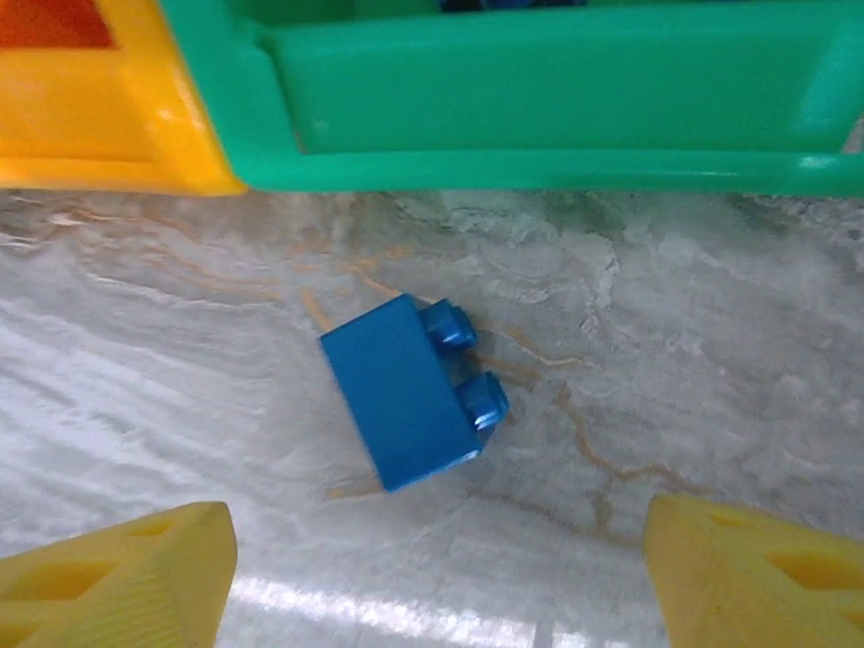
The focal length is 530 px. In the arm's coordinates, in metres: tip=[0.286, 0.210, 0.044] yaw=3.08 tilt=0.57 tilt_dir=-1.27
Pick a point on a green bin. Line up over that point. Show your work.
Green bin: at (540, 96)
Where the gripper would land: (467, 488)
Gap right in the picture ~ 0.021 m
Gap up in the picture ~ 0.069 m
Picture right, in the arm's axes = (cos(yaw), sin(yaw)) = (cos(3.08), sin(3.08)) = (-0.998, 0.062)
Picture up, in the arm's axes = (-sin(yaw), cos(yaw)) = (-0.062, -0.998)
Move = gap right * picture right + gap up * picture up = 0.021 * (-0.998, 0.062) + 0.069 * (-0.062, -0.998) = (-0.025, -0.068) m
Goal = tip + move = (0.286, 0.210) + (-0.025, -0.068) = (0.261, 0.142) m
Distance to move = sqrt((-0.025)**2 + (-0.068)**2) = 0.072 m
Lined up before the move (within 0.02 m)? 0.072 >= 0.02, so no
